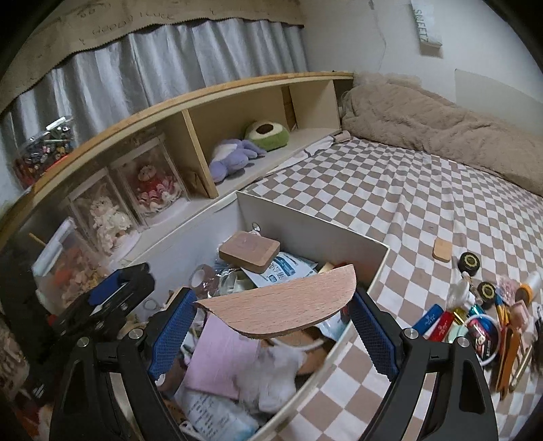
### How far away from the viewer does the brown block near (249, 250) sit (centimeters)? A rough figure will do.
29cm

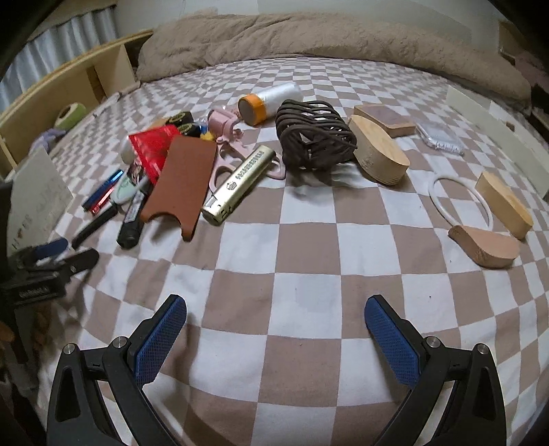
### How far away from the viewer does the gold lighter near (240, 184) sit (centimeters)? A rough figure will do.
16cm

